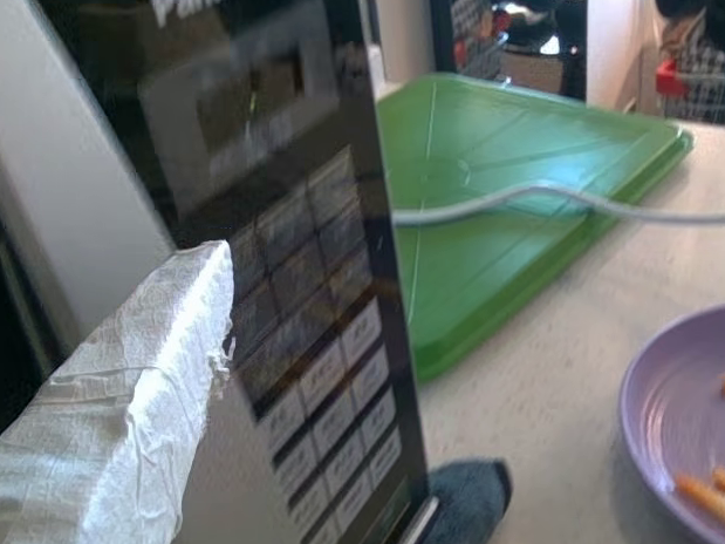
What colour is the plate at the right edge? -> The plate is purple.
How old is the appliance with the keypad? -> I can't tell how old it is from the photo.
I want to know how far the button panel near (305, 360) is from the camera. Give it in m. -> about 0.22 metres
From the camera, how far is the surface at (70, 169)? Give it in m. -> about 0.13 metres
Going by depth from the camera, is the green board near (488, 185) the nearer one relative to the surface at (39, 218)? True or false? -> false
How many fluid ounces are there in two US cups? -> Two US cups equal 16 US fluid ounces.
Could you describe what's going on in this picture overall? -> This is a tilted, slightly blurry close-up of a kitchen-like counter, with a dark control panel covered in buttons taking up much of the view. Something wrapped in pale material reaches in from the lower left, and a flat green item lies on the counter with a cable in front of it. Part of a plate with some food on it shows at the right edge.
